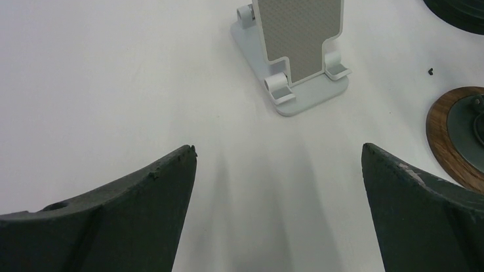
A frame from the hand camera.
Q1. how far ahead along the gripper direction is the phone stand at <284, 26>
In mm, please.
A1. 83 mm

Q2. side-to-side offset of the phone stand at <284, 26> from fingertips
In mm, please.
A2. Right by 4 mm

